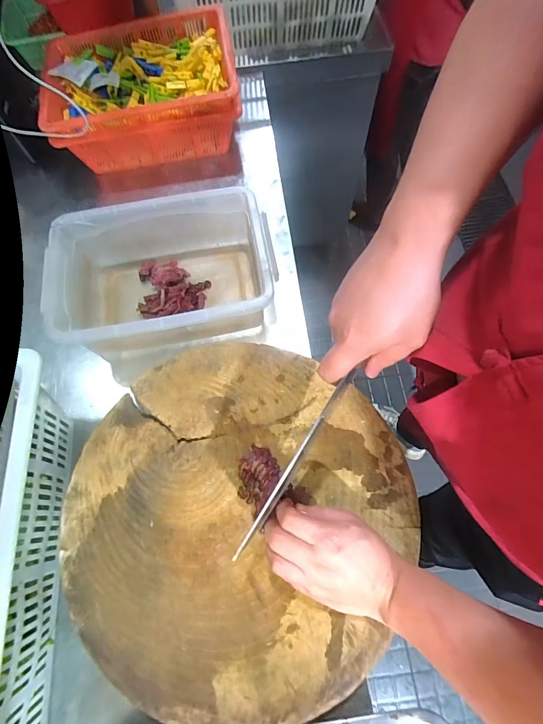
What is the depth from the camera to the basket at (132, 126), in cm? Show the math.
Edge pixels: (38, 114), (239, 80)
Physical span across the view ≈ 40.0 cm
Apparent span = √((239 - 38)² + (114 - 80)²) = 204 px
Focal length ≈ 370 px
Distance from the camera = focal length · physical span / apparent span = 370 · 40.0 / 204 = 72.5 cm
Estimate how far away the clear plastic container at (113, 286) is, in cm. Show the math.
Edge pixels: (42, 286), (274, 286)
Physical span across the view ≈ 36.8 cm
Apparent span = 274 - 42 = 232 px
Distance from the camera = focal length · physical span / apparent span = 370 · 36.8 / 232 = 58.7 cm
